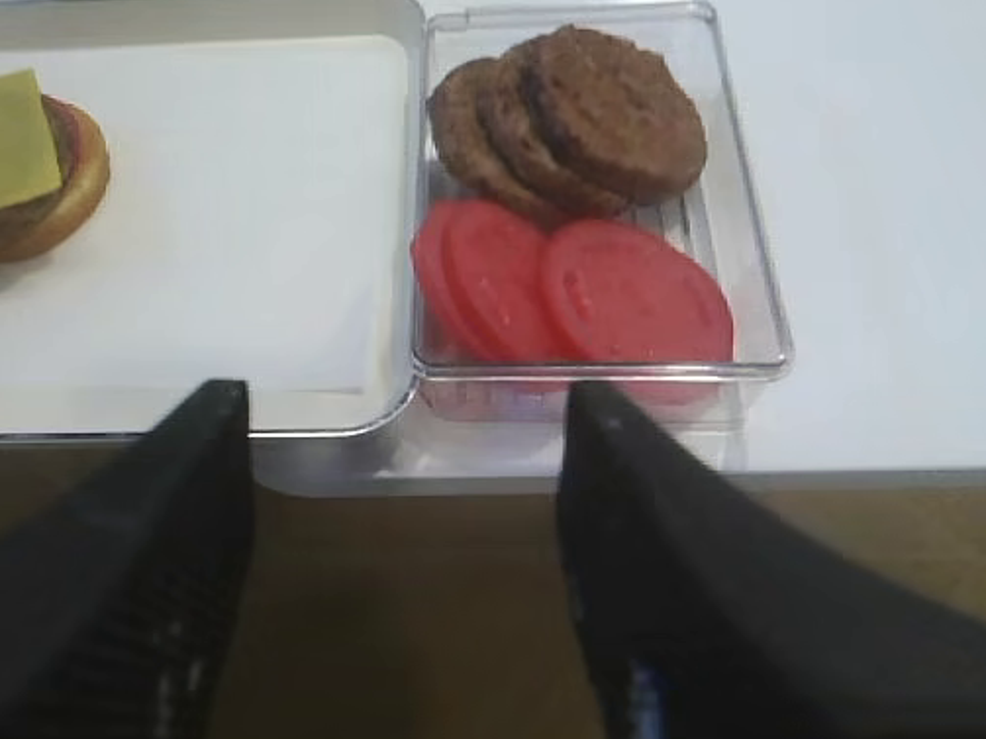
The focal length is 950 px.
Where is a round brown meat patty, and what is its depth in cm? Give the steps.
Pixel: (620, 120)
Edges: (526, 68), (705, 158)
Span in pixels = √((705 - 526)² + (158 - 68)²) = 200 px
Physical span ≈ 8.9 cm
Distance from the camera = focal length · physical span / span in pixels = 950 · 8.9 / 200 = 42.3 cm
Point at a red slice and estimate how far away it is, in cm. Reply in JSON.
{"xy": [493, 247], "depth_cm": 37.2}
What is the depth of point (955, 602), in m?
1.11
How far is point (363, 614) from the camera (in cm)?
115.9
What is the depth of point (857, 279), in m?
0.41
